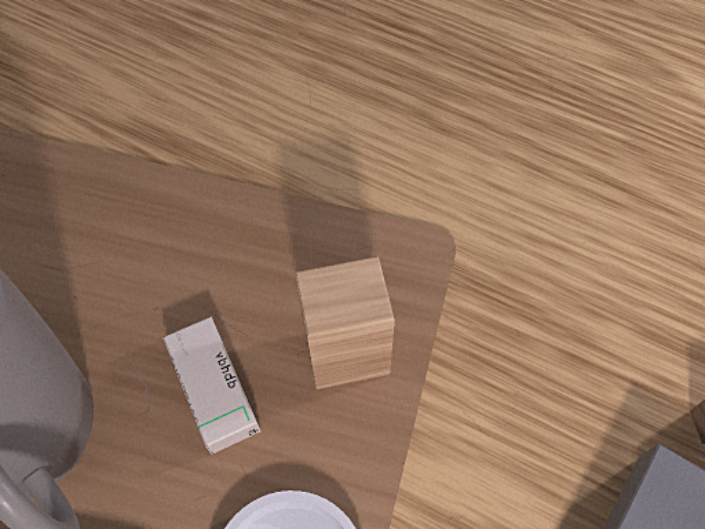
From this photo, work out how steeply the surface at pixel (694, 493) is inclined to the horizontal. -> Around 0°.
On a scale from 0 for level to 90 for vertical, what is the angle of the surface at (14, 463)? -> Around 87°.
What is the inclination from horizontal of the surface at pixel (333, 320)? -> Around 0°.
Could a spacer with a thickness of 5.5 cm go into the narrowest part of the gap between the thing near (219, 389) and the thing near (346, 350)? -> Nope.
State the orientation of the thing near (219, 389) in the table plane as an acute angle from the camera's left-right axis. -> Around 64°.
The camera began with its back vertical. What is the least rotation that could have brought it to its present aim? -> Around 63°.
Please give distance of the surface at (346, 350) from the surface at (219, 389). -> Around 6.2 cm.
